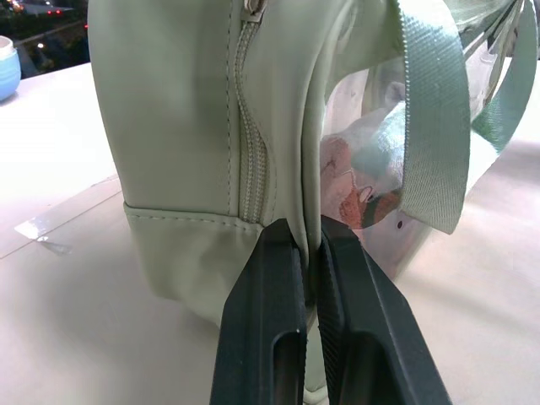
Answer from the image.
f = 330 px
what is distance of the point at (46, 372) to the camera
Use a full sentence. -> The point at (46, 372) appears at a camera distance of 15.0 centimeters.
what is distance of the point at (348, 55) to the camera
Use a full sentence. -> The point at (348, 55) appears at a camera distance of 8.2 centimeters.
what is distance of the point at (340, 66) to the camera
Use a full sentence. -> The point at (340, 66) appears at a camera distance of 8.3 centimeters.
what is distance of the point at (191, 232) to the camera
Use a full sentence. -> The point at (191, 232) appears at a camera distance of 12.5 centimeters.
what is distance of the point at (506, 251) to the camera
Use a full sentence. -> The point at (506, 251) appears at a camera distance of 20.2 centimeters.
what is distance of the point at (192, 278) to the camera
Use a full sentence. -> The point at (192, 278) appears at a camera distance of 13.6 centimeters.
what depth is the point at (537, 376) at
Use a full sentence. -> The point at (537, 376) appears at a camera distance of 14.2 centimeters.
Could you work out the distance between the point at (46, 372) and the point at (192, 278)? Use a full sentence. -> The point at (192, 278) lies at a distance from the point at (46, 372) of about 8.6 centimeters.
